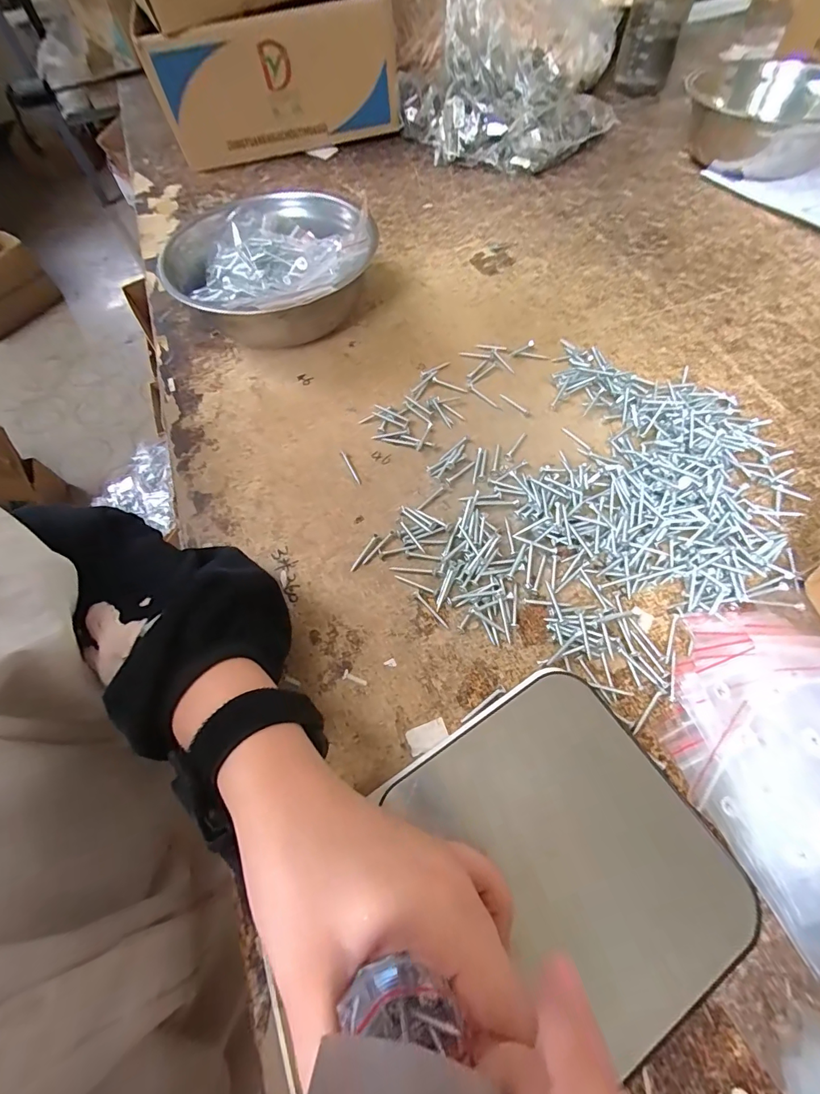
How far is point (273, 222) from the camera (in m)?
0.385
